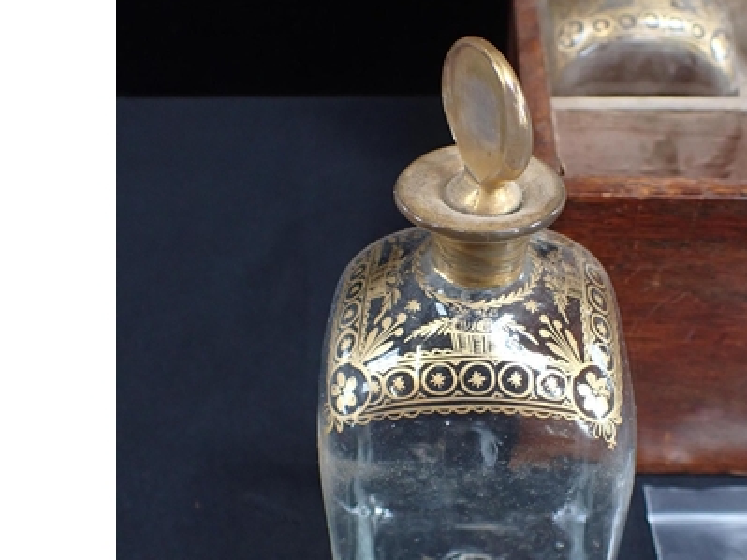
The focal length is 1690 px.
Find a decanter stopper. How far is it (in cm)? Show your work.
Pixel: (482, 173)
Opposite edges: (480, 287), (482, 40)
Size in the image = √((482 - 480)² + (287 - 40)²) = 247 px
Real size ≈ 7.3 cm
Distance from the camera = focal length × real size / size in the image = 1690 × 7.3 / 247 = 49.9 cm
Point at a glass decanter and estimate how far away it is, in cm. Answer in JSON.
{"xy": [476, 414], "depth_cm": 53.3}
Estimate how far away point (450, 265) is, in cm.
52.3
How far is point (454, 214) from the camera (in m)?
0.50
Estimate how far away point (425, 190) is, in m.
0.51
